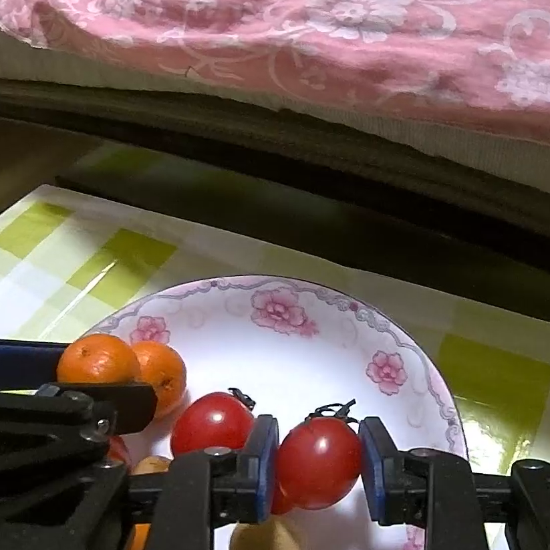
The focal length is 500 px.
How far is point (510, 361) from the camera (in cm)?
21.8
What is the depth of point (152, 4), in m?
0.230
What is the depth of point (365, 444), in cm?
12.4
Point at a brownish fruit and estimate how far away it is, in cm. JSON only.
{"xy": [266, 544], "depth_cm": 15.4}
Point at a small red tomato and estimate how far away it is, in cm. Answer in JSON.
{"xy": [318, 460], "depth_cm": 12.9}
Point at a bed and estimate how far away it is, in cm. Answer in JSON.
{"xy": [377, 15], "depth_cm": 17.4}
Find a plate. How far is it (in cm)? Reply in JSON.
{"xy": [276, 310], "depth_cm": 23.2}
